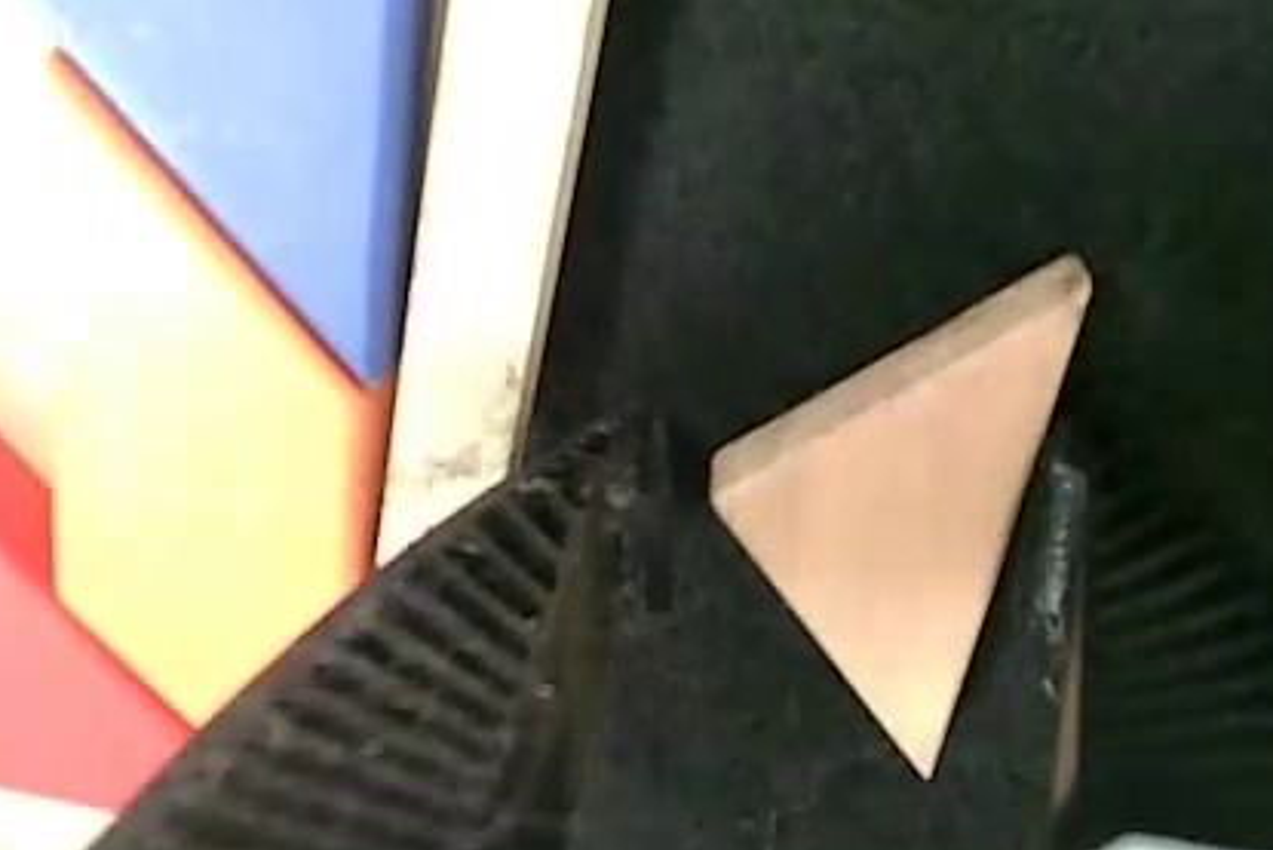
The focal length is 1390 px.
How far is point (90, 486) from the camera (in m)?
0.110
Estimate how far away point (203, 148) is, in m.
0.097
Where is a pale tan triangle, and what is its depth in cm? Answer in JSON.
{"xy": [918, 492], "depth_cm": 11.4}
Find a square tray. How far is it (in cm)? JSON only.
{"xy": [529, 16], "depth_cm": 9.3}
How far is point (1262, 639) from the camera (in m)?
0.097
